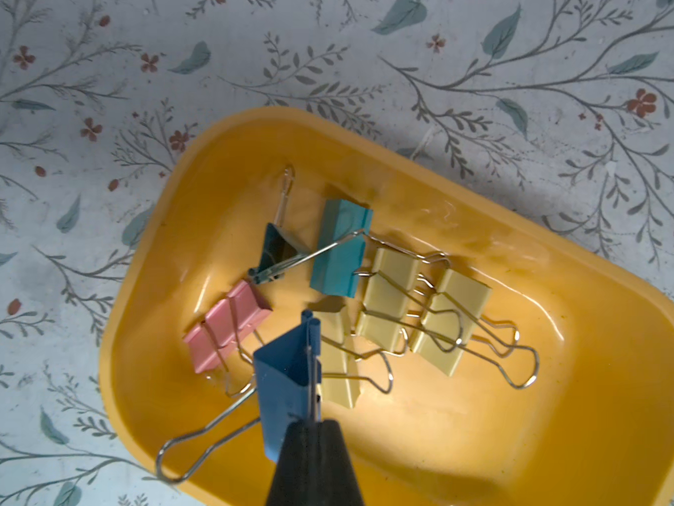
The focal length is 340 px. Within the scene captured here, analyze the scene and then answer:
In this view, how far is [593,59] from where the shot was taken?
0.211 m

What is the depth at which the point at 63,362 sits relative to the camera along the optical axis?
0.673 feet

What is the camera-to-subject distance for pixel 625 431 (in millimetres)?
170

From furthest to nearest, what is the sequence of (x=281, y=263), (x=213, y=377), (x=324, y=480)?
(x=213, y=377) → (x=281, y=263) → (x=324, y=480)

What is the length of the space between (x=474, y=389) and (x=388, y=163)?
14.4cm

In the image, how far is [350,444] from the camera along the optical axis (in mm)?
208

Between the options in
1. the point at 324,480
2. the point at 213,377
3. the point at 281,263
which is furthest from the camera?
the point at 213,377

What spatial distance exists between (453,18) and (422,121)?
0.196ft

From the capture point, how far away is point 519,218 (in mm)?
146

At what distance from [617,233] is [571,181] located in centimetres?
4.0

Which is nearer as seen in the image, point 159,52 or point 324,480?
point 324,480

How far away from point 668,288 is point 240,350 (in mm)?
257

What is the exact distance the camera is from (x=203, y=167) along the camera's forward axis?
14.9 cm

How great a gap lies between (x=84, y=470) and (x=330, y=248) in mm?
210

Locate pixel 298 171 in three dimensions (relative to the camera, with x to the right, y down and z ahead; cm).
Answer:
(-2.4, -4.5, 19.5)

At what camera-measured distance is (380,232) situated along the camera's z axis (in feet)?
0.673

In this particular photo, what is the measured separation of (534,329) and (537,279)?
31mm

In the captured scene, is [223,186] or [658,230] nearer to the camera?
[223,186]

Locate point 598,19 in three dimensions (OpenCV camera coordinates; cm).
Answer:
(15.2, -12.9, 21.0)

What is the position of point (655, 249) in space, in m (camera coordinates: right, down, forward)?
(0.187, -0.002, 0.216)

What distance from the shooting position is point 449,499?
0.688 feet

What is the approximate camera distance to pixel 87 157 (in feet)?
0.662
